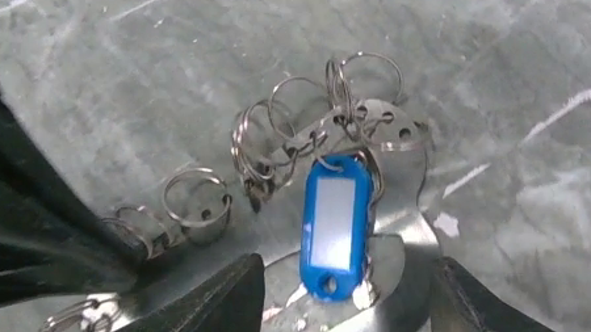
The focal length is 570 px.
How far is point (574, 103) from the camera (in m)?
0.18
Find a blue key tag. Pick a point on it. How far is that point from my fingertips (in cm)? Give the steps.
Where the fingertips would meet: pixel (346, 270), depth ≈ 14.9 cm
Blue key tag: pixel (336, 188), depth ≈ 18.8 cm
Ahead = object depth - fingertip depth = 18.8 - 14.9 = 3.9 cm
Right of the fingertips ≈ -0.5 cm
Down from the fingertips ≈ -2.2 cm
Distance = √(ahead² + right² + down²) = √(3.9² + (-0.5)² + (-2.2)²) = 4.5 cm
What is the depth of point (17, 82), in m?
0.25
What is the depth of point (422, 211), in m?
0.19
